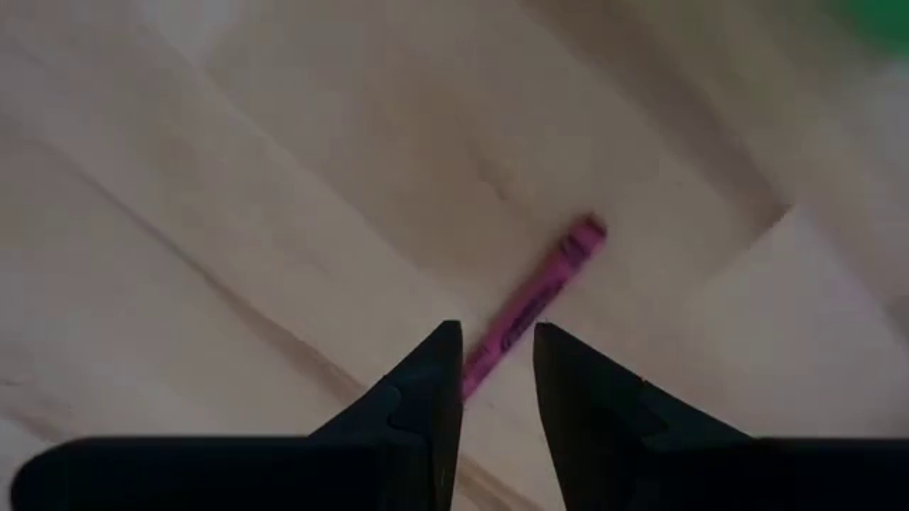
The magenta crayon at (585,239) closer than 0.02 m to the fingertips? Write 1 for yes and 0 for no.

0

